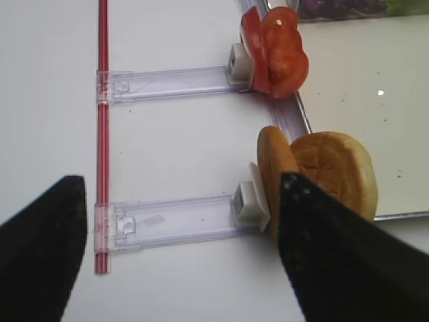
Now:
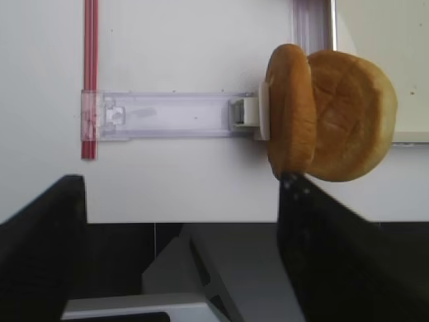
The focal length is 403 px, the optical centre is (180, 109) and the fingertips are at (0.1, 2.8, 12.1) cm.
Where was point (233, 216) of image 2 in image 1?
[254, 321]
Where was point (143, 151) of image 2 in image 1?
[155, 258]
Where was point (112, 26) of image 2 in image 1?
[121, 150]
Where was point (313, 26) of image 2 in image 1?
[291, 129]
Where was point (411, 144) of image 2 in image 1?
[410, 214]
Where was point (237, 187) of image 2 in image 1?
[253, 286]
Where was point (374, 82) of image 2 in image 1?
[344, 143]
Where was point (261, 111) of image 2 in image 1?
[257, 192]
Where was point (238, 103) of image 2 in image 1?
[237, 195]
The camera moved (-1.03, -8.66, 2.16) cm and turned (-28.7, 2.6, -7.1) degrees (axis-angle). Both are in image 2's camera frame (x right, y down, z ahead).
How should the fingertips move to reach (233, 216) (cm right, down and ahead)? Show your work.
Same point in image 1: (254, 321)
Lens distortion: small
Corrected for the turn = (254, 321) rotated by (28.7, -2.6, 7.1) degrees = (216, 107)
Disparity in y = 107 - 216 = -109 px
Pixels from centre = 107 - 109 = -2 px
Depth = (focal length × move down - pixels from centre × move ahead) / disparity = (403 × (-8.66) - (-2) × 2.16) / (-109) = (-3489.98 - (-4.32)) / (-109) = -3485.66 / (-109) = 32.0 cm
Right of the camera = (x - centre x) × depth / focal length = (233 - 180) × 32.0 / 403 = 4.2 cm
Down from the camera = (y - centre y) × depth / focal length = (216 - 109) × 32.0 / 403 = 8.5 cm
From the fingertips = (right, down, depth) - fingertips = (4.2, 8.5, 32.0) - (0.1, 2.8, 12.1) = (4.1, 5.7, 19.9) cm
Between the fingers? no
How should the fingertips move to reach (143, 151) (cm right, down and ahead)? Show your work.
Same point in image 1: (155, 258)
Lens distortion: small
Corrected for the turn = (155, 258) rotated by (28.7, -2.6, 7.1) degrees = (133, 45)
Disparity in y = 45 - 151 = -106 px
Pixels from centre = 45 - 109 = -64 px
Depth = (focal length × move down - pixels from centre × move ahead) / disparity = (403 × (-8.66) - (-64) × 2.16) / (-106) = (-3489.98 - (-138.24)) / (-106) = -3351.74 / (-106) = 31.6 cm
Right of the camera = (x - centre x) × depth / focal length = (143 - 180) × 31.6 / 403 = -2.9 cm
Down from the camera = (y - centre y) × depth / focal length = (151 - 109) × 31.6 / 403 = 3.3 cm
From the fingertips = (right, down, depth) - fingertips = (-2.9, 3.3, 31.6) - (0.1, 2.8, 12.1) = (-3.0, 0.5, 19.5) cm
Between the fingers? no
